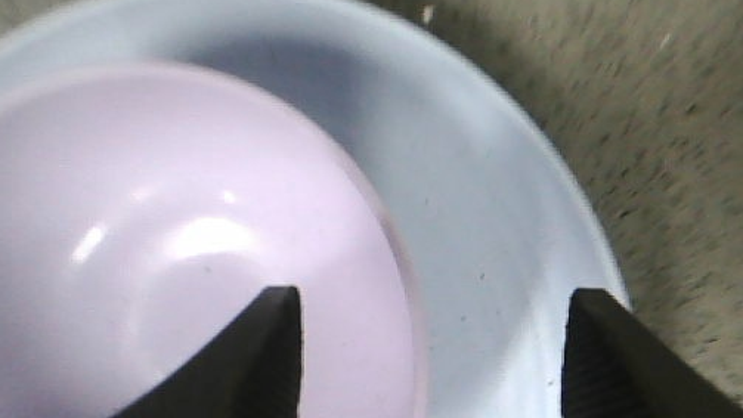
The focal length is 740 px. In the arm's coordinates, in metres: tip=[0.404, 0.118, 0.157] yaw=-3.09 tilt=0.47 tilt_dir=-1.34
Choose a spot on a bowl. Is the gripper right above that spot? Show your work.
Bowl: at (139, 197)
Where the gripper would land: (460, 300)
Error right in the image: about -0.090 m
Error up in the image: about 0.026 m
Image right, in the arm's axes = (cos(yaw), sin(yaw)) = (cos(-3.09), sin(-3.09)) = (-0.999, -0.052)
Image up, in the arm's axes = (-sin(yaw), cos(yaw)) = (0.052, -0.999)
Move = error right * image right + error up * image up = -0.090 * (-0.999, -0.052) + 0.026 * (0.052, -0.999) = (0.091, -0.021) m
Goal = tip + move = (0.404, 0.118) + (0.091, -0.021) = (0.495, 0.097) m
Length of the move = sqrt(0.091^2 + (-0.021)^2) = 0.093 m
Lined up (within 0.02 m)? 0.093 >= 0.02, so no
